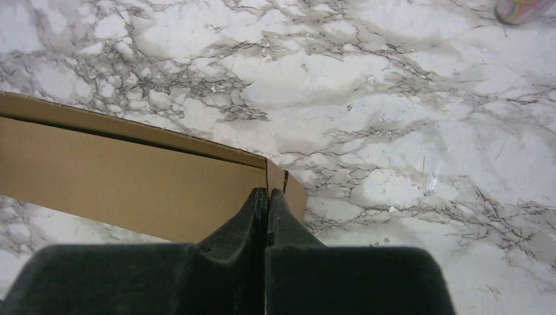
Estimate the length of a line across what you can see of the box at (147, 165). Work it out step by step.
True span ≈ 7.3 cm
Edge pixels: (131, 229), (158, 128)
Apparent span = √((158 - 131)² + (229 - 128)²) = 105 px
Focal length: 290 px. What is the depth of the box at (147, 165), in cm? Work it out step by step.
Distance = focal length · true span / apparent span = 290 · 7.3 / 105 = 20.2 cm
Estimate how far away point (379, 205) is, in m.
0.342
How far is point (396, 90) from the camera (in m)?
0.347
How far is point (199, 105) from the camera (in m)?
0.395
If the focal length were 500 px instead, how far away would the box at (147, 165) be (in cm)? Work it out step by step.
Distance = focal length · true span / apparent span = 500 · 7.3 / 105 = 34.8 cm
